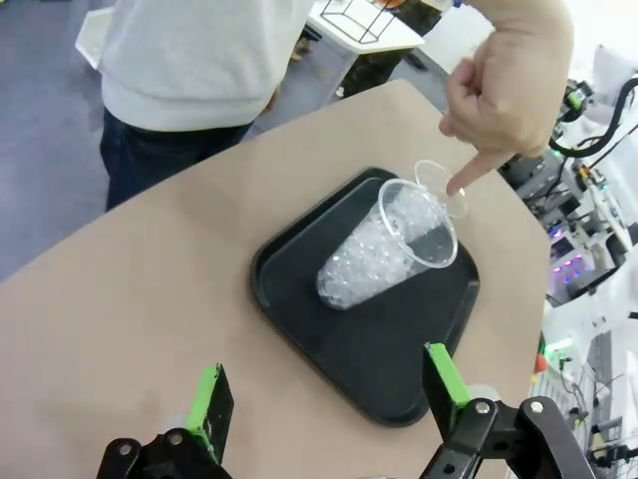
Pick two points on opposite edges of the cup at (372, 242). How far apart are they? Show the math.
True size ≈ 13.5 cm
Endpoints: (326, 262), (445, 212)
Size in pixels = sqrt((445 - 326)^2 + (262 - 212)^2) = 129 px
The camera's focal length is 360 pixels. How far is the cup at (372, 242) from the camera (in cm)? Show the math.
Depth = focal length * true size / size in pixels = 360 * 13.5 / 129 = 37.7 cm
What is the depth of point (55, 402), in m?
0.221
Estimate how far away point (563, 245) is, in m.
2.207
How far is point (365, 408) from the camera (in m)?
0.345
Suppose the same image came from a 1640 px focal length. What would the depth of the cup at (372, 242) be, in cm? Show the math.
Depth = focal length * true size / size in pixels = 1640 * 13.5 / 129 = 171.6 cm
